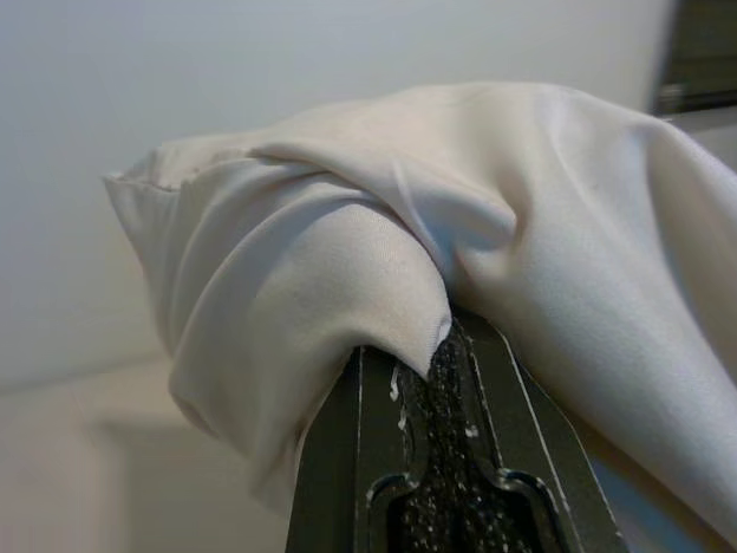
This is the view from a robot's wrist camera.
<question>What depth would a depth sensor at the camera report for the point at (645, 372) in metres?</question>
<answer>0.07 m</answer>
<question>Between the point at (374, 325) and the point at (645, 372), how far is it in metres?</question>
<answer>0.04 m</answer>
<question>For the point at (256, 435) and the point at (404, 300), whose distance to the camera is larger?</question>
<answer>the point at (256, 435)</answer>
